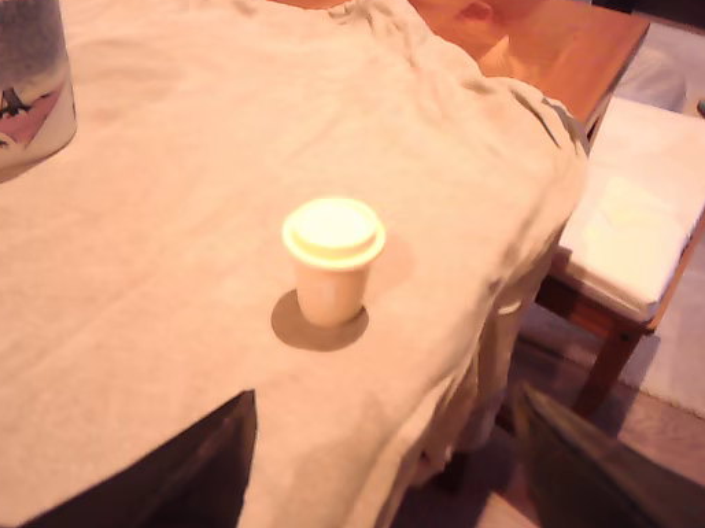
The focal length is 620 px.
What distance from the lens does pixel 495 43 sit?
0.455 meters

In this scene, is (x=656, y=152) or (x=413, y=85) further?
(x=656, y=152)

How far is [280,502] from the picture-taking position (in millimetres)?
184

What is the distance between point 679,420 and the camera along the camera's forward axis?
1.153 meters

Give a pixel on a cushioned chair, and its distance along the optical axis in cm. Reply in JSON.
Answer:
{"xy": [643, 210], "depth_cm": 75.7}

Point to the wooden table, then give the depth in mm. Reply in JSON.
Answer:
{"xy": [532, 32], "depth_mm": 477}

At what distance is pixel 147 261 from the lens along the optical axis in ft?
0.835

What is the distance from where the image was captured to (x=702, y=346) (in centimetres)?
129.9

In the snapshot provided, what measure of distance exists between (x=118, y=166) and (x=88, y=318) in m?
0.100

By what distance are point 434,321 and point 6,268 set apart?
0.169 m

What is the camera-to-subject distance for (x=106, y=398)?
205 millimetres

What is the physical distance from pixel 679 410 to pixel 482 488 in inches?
17.52

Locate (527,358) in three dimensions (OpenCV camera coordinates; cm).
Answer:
(35.6, 19.3, 125.6)

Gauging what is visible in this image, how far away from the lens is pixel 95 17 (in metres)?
0.415

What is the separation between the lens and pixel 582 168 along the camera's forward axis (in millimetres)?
340

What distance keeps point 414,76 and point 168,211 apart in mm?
186

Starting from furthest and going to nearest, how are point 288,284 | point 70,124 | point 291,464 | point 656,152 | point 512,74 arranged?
point 656,152 > point 512,74 > point 70,124 > point 288,284 > point 291,464

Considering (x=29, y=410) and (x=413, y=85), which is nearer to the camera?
(x=29, y=410)

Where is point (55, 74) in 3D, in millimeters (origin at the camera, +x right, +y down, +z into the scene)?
(-137, -87, 289)
